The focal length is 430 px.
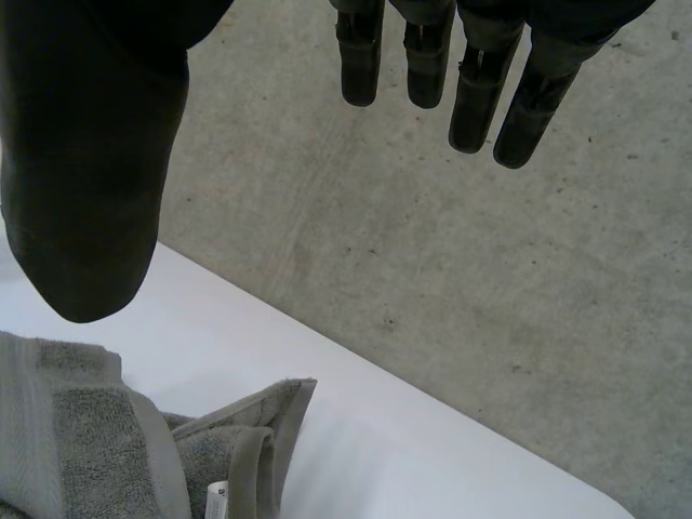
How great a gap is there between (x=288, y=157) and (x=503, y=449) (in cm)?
56.1

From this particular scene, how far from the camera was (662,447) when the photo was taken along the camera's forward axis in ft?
1.97

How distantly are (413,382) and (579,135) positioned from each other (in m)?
0.44

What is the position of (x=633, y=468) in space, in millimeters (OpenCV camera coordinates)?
(424, 310, 615)

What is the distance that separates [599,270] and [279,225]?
0.49 metres

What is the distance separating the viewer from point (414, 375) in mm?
692

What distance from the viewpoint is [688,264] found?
0.56 metres

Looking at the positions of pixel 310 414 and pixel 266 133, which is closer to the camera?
pixel 310 414

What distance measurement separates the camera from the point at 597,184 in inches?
22.84

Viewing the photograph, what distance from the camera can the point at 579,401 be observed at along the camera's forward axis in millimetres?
625

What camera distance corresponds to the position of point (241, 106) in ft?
2.35

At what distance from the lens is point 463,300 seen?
0.65 m

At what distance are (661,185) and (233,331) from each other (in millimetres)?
617

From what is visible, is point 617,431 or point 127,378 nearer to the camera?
point 127,378

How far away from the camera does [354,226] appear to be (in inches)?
27.10

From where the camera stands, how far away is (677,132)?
0.55m

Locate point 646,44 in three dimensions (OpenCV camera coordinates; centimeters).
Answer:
(39.0, -27.2, 54.3)

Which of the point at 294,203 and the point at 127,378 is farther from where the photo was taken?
the point at 294,203

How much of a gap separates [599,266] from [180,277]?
2.094ft

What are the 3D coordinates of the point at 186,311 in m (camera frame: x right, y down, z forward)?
(-0.223, 0.080, 0.608)

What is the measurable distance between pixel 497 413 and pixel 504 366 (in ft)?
0.26
